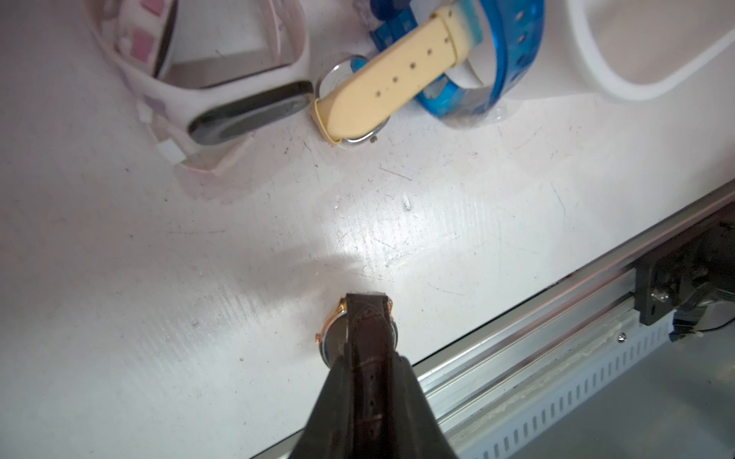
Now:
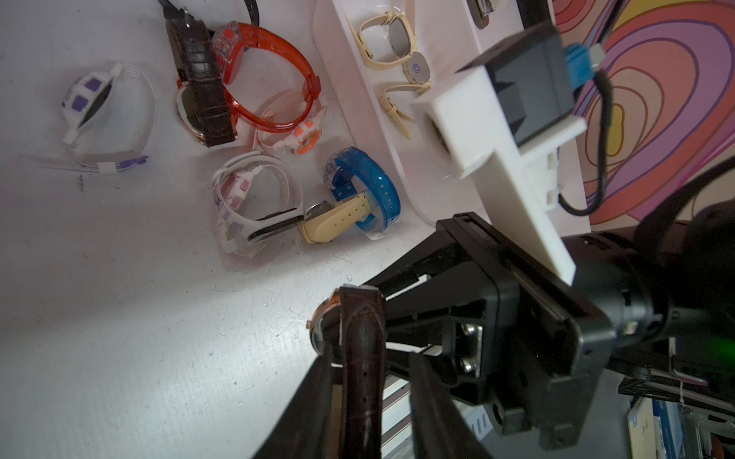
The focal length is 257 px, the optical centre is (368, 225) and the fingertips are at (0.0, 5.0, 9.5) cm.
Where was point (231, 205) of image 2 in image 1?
[134, 55]
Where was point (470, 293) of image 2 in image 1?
out of view
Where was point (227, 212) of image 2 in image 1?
[123, 74]
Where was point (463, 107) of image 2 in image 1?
out of view
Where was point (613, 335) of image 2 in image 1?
out of view
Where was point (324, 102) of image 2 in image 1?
out of view
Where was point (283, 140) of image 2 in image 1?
out of view
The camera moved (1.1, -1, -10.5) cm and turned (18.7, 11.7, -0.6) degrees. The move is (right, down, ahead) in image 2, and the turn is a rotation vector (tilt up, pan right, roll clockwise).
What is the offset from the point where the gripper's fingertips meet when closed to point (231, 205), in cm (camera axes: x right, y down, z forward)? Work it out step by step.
Match in image 1: (134, 55)
Lens distortion: small
Corrected for the turn = (134, 55) rotated by (-18.7, -11.7, 0.6) degrees = (71, 132)
Disparity in x = 71 - 231 = -160 px
Pixels from centre = 71 - 368 = -297 px
Depth = (focal length * move right - pixels from centre * move ahead) / disparity = (257 * 1.1 - (-297) * (-10.5)) / (-160) = (282.7 - 3118.5) / (-160) = -2835.8 / (-160) = 17.7 cm
Right of the camera = (x - centre x) * depth / focal length = (231 - 368) * 17.7 / 257 = -9.4 cm
Down from the camera = (y - centre y) * depth / focal length = (205 - 225) * 17.7 / 257 = -1.4 cm
From the fingertips = (right, down, depth) - fingertips = (-9.4, -1.4, 17.7) - (0.0, 5.0, 9.5) = (-9.4, -6.4, 8.2) cm
If I closed now, would that point be between the fingertips? no
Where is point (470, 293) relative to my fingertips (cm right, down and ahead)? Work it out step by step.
Match in image 1: out of view, so can't triangulate
Estimated depth ~ 11.6 cm
Right of the camera ~ 4.6 cm
Down from the camera ~ 2.9 cm
From the fingertips = (right, down, depth) - fingertips = (4.6, 2.9, 11.6) - (0.0, 5.0, 9.5) = (4.6, -2.1, 2.1) cm
If I closed now, would that point be between the fingertips? no
